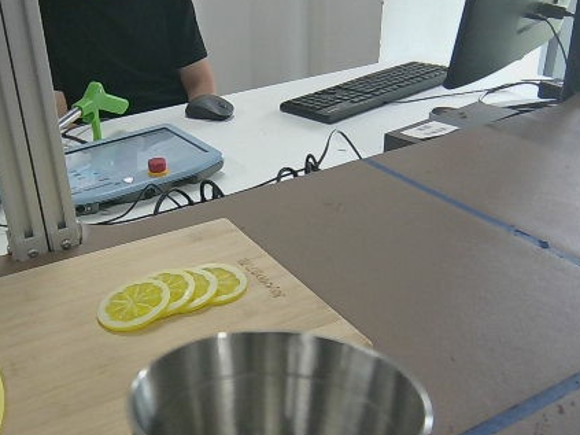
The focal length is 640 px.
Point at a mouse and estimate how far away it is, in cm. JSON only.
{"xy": [211, 109], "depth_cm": 129.2}
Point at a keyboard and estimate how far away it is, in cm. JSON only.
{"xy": [333, 103], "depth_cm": 128.4}
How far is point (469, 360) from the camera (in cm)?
45.3
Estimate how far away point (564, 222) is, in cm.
61.9
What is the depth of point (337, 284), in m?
0.549
